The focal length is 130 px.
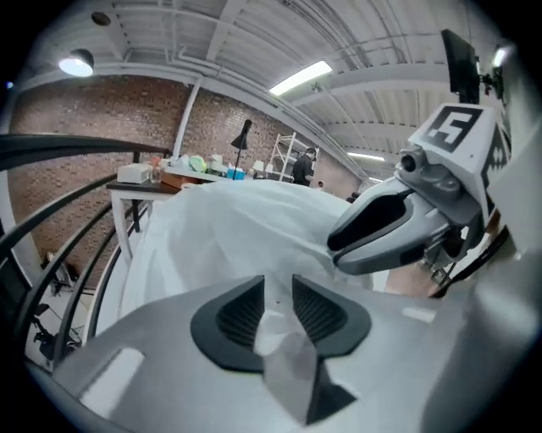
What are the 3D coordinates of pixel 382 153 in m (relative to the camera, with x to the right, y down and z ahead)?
(3.648, -2.056, 3.352)

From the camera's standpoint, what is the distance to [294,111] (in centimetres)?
255.1

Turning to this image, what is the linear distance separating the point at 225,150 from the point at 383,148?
186.01 inches

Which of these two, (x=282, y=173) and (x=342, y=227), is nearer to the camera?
(x=342, y=227)

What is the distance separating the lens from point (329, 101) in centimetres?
222.4

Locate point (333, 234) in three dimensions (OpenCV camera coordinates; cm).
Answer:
(6.5, 2.3, 13.5)

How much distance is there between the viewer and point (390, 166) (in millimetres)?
3919

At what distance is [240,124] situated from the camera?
2.469 meters

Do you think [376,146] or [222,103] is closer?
[222,103]

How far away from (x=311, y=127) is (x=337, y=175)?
103.33 inches

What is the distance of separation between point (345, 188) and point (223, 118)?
5.739 m

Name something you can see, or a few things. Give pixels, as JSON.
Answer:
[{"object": "pillowcase", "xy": [228, 228]}]

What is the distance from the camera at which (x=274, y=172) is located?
3.076 metres

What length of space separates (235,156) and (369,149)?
4019 mm

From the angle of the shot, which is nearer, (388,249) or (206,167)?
(388,249)

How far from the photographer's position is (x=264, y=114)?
103.66 inches

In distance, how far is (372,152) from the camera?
11.919 feet

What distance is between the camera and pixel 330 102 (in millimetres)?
2234
